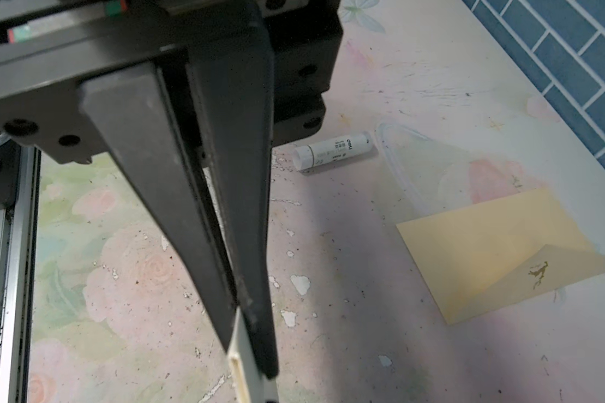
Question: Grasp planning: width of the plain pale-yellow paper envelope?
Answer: 113 mm.

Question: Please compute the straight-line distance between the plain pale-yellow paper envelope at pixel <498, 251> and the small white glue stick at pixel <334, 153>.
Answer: 209 mm.

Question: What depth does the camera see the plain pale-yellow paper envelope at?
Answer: 416 mm.

